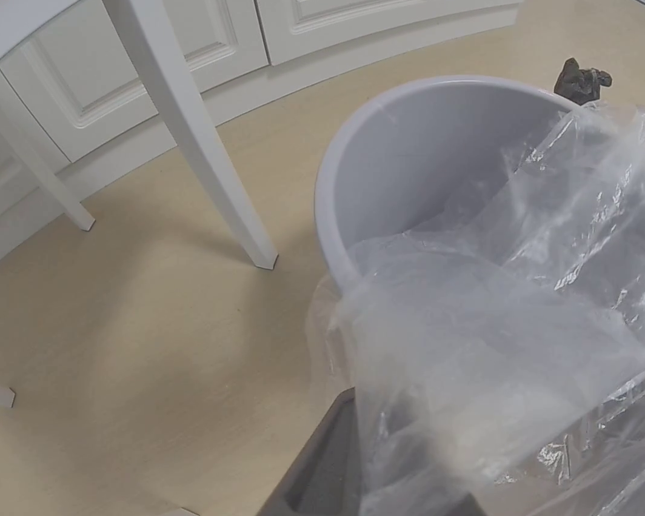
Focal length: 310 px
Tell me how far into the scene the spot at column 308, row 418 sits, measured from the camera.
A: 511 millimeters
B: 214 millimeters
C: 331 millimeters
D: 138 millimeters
C
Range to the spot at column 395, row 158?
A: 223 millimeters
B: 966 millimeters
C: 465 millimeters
A
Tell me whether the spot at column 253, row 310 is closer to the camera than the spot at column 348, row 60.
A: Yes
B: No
A
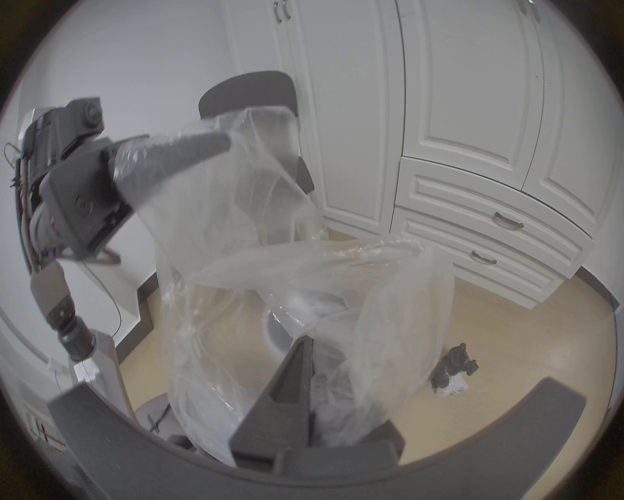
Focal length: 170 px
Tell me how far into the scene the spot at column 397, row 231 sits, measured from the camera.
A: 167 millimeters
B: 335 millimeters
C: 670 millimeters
C
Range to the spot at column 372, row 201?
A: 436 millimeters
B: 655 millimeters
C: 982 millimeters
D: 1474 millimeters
B
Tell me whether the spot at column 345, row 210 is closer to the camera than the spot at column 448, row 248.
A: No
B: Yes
A
